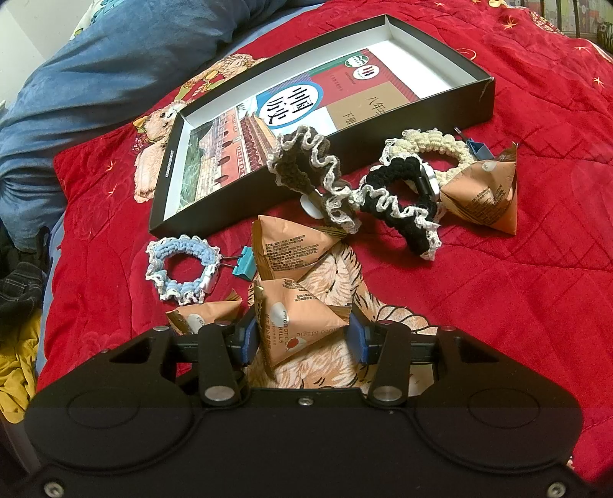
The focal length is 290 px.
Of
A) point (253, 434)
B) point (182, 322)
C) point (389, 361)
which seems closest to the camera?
point (253, 434)

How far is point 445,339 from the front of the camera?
3.08 inches

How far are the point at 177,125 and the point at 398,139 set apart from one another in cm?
29.3

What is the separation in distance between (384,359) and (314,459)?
3.9 cm

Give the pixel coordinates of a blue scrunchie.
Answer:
[184,268]

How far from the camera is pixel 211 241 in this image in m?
0.248

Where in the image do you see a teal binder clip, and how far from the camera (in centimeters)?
(245, 264), 21.3 centimeters

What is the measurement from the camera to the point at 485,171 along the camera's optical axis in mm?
133

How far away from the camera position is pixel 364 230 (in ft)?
0.611

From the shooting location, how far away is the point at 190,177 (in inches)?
12.00

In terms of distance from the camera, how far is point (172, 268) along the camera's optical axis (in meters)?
0.239

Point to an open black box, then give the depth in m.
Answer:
[268, 203], 0.232 m

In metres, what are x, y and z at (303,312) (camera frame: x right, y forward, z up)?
(-0.001, 0.128, -0.032)

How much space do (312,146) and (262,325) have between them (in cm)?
10.0

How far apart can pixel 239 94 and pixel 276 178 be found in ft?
0.703

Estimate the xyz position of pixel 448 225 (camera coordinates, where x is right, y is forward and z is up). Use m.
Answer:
(0.089, 0.161, 0.010)

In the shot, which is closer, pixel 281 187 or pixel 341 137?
pixel 341 137

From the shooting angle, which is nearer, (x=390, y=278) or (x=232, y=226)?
(x=390, y=278)

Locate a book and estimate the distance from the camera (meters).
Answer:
(291,107), 0.292 meters

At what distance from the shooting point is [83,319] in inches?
10.26

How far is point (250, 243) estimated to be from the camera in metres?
0.232
